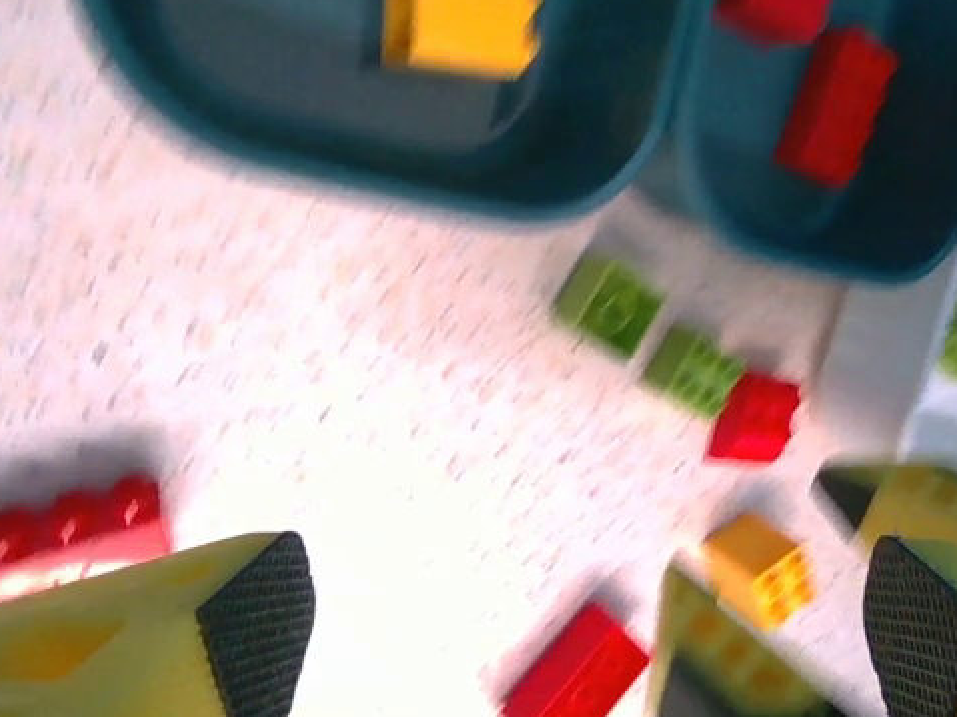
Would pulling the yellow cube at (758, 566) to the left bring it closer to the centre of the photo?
yes
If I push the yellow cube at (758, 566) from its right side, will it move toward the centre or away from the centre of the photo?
toward the centre
